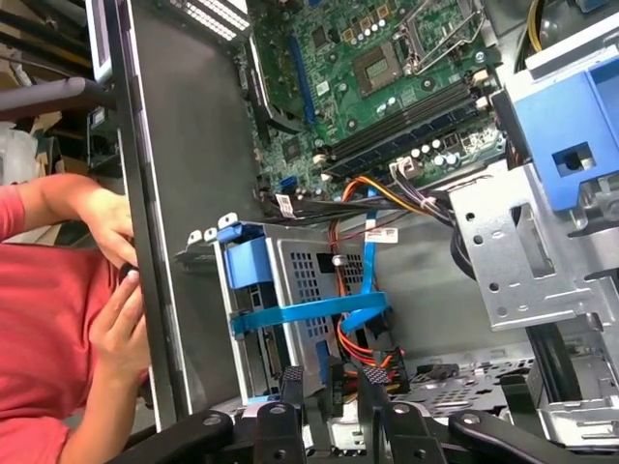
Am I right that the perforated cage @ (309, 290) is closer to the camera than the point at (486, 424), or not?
no
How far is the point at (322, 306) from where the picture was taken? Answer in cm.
18.7 centimeters
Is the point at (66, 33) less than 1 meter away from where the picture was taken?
no
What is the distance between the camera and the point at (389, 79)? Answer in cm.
34.1 centimeters
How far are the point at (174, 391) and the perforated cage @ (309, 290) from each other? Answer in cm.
11.2 centimeters
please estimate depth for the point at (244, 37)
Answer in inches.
17.6 inches
